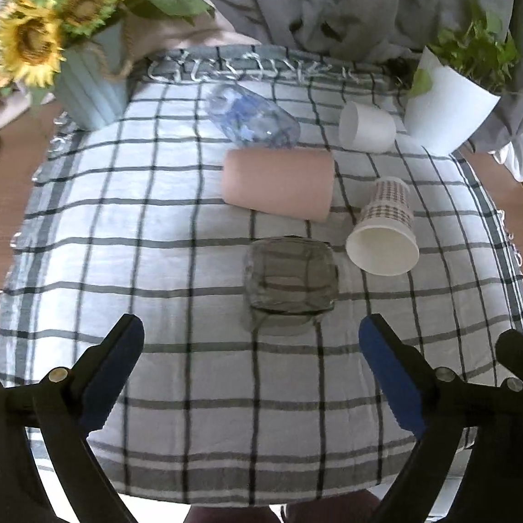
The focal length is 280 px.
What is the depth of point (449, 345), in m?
0.238
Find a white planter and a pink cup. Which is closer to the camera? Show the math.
White planter: at (441, 119), depth: about 32.2 cm
Pink cup: at (291, 183), depth: about 25.5 cm
Comparison: 25.5 < 32.2
Closer: pink cup
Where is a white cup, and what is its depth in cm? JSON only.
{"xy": [364, 127], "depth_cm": 31.4}
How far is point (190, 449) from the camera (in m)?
0.191
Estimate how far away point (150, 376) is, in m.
0.221
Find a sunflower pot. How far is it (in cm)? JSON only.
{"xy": [95, 100], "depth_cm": 32.3}
